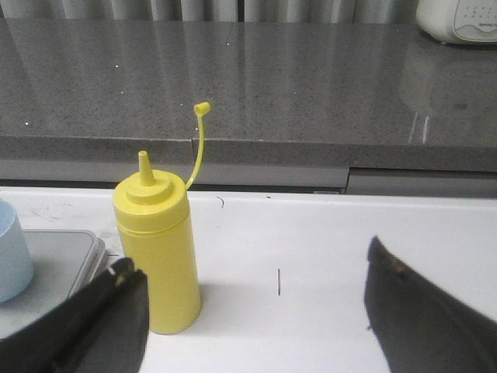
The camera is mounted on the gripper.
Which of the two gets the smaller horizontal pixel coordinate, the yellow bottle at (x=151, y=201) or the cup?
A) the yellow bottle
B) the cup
B
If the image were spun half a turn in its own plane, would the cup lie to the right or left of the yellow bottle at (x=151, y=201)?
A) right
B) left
A
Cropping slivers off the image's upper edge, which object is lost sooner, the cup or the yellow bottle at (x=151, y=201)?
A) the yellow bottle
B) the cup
A
